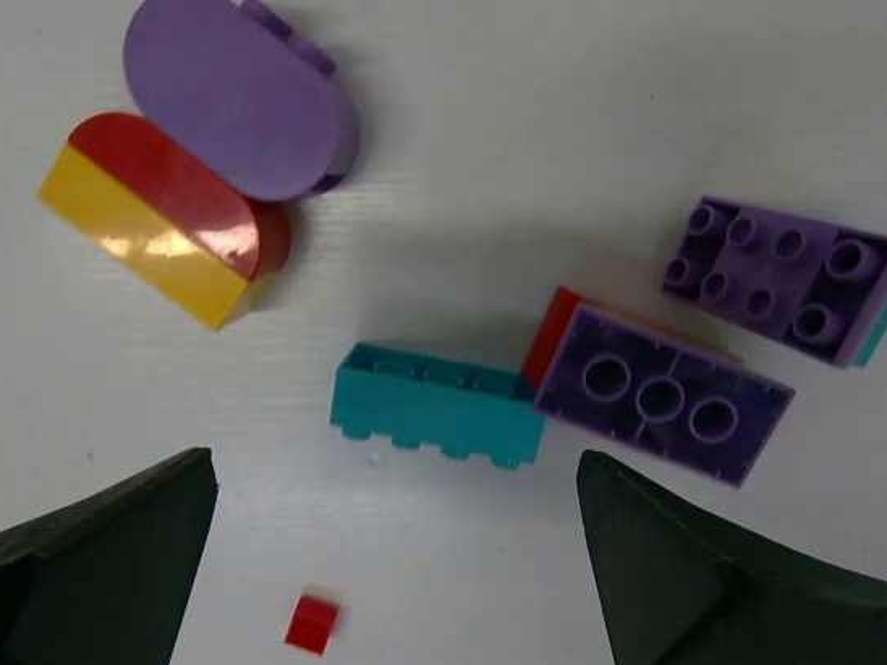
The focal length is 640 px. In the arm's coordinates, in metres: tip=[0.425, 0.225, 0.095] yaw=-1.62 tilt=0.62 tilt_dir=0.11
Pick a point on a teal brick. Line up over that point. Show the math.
Teal brick: pixel (416, 400)
Spot straight below the gripper: (415, 412)
Offset right in the picture ≈ 0.000 m
Offset up in the picture ≈ 0.003 m
Picture right, in the arm's axes = (cos(yaw), sin(yaw)) = (cos(-1.62), sin(-1.62)) = (-0.049, -0.999)
Picture up, in the arm's axes = (-sin(yaw), cos(yaw)) = (0.999, -0.049)
Move = offset right · picture right + offset up · picture up = 0.000 · (-0.049, -0.999) + 0.003 · (0.999, -0.049) = (0.003, 0.000) m
Target = tip + move = (0.425, 0.225) + (0.003, 0.000) = (0.428, 0.225) m
Length of the move = √(0.003² + 0.000²) = 0.003 m
Lined up to begin with (within 0.02 m)? 0.003 < 0.02, so yes
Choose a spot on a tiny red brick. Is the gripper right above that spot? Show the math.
Tiny red brick: pixel (313, 623)
Spot straight below the gripper: (415, 412)
Offset right in the picture ≈ -0.042 m
Offset up in the picture ≈ -0.093 m
Picture right, in the arm's axes = (cos(yaw), sin(yaw)) = (cos(-1.62), sin(-1.62)) = (-0.049, -0.999)
Picture up, in the arm's axes = (-sin(yaw), cos(yaw)) = (0.999, -0.049)
Move = offset right · picture right + offset up · picture up = -0.042 · (-0.049, -0.999) + (-0.093) · (0.999, -0.049) = (-0.091, 0.047) m
Target = tip + move = (0.425, 0.225) + (-0.091, 0.047) = (0.334, 0.272) m
Length of the move = √((-0.091)² + 0.047²) = 0.102 m
Lined up (within 0.02 m)? 0.102 ≥ 0.02, so no
